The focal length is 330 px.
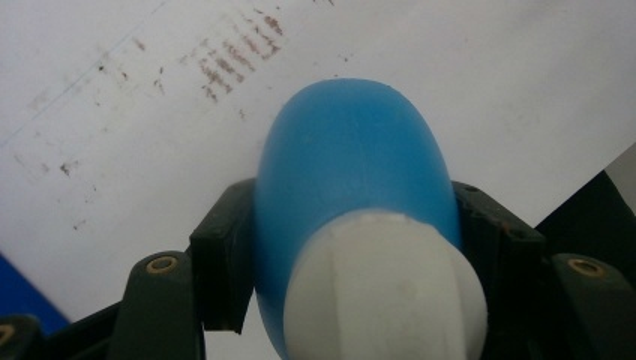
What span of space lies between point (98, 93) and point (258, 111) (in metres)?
0.11

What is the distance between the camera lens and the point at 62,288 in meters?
0.24

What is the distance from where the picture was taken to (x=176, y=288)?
6.1 centimetres

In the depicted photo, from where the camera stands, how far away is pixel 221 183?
0.23 m

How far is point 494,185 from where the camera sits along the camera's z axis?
9.52 inches

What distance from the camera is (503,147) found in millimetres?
240

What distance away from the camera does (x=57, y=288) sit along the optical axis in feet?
0.77

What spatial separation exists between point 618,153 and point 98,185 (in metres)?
0.39

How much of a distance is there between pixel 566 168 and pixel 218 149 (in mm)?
259

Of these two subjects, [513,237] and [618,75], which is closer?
[513,237]

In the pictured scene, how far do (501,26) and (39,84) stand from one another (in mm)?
332

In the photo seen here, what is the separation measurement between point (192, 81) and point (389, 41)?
14.3 cm

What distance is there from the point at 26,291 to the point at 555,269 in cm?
30.7

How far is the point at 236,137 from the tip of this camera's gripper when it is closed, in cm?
14.3

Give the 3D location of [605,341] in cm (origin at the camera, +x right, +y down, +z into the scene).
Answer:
(4.4, 2.4, 4.9)

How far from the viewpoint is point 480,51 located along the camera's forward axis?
236 millimetres

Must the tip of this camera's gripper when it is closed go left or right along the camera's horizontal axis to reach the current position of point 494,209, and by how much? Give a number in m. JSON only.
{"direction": "right", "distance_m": 0.036}

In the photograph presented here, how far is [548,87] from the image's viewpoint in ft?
0.78

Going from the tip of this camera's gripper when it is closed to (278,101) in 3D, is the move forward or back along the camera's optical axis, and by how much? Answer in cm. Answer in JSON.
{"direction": "forward", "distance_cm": 11.9}

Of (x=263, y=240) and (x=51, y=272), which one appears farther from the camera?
(x=51, y=272)

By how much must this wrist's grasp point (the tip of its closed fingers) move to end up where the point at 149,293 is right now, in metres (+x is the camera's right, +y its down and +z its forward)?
(-0.041, 0.013, -0.054)

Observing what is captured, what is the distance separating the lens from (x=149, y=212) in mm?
234

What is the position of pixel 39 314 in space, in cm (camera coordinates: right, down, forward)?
(-19.3, 9.2, 22.4)

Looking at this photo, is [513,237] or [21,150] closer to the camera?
[513,237]

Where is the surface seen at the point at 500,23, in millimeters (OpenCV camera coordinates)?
(132, -115, 235)
